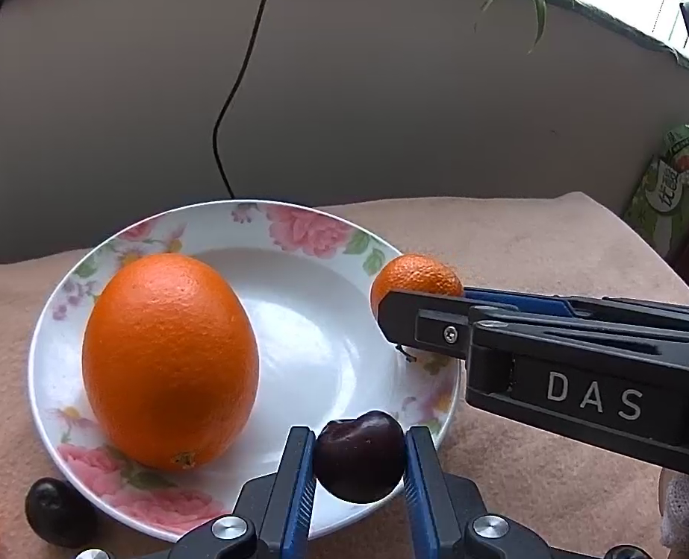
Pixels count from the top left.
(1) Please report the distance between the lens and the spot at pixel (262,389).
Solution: It's roughly 18.9 cm from the lens.
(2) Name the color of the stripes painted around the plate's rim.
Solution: No stripes; the rim has flowers
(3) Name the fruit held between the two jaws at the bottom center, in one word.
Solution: Cherry
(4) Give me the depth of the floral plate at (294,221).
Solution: Depth: 24.1 cm.
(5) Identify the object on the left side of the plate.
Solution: A large orange
